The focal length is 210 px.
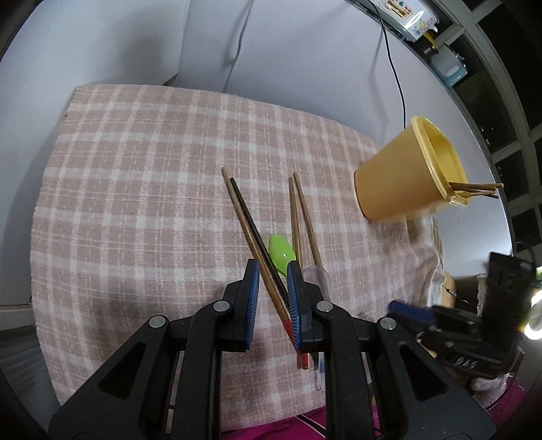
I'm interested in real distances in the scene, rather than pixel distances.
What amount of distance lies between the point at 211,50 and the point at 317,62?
0.22 meters

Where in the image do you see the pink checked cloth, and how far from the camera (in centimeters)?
(136,176), 17.8 centimeters

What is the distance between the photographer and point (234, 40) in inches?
11.75

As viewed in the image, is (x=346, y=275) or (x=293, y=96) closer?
(x=346, y=275)

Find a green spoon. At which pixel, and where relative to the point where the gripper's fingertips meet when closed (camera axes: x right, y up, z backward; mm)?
[281, 254], offset (10, -6, -83)

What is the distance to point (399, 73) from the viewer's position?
0.823 ft

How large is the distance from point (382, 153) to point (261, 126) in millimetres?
166

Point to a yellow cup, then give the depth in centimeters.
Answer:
(403,179), 20.7 centimeters

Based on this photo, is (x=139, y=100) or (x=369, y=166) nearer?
(x=139, y=100)

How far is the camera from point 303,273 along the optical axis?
0.22 m

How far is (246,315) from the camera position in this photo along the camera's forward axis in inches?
2.89

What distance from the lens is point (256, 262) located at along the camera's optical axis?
0.367 feet

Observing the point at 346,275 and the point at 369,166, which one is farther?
the point at 369,166

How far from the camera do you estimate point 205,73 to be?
0.39 metres

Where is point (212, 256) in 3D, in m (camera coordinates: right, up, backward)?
(-0.057, -0.040, -0.189)

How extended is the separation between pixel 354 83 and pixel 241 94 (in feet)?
0.82

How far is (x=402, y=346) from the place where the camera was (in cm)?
5.3

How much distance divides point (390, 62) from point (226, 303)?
0.40 meters

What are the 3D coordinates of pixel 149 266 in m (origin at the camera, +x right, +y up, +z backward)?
(-0.112, -0.048, -0.162)

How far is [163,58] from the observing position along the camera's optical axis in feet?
0.97
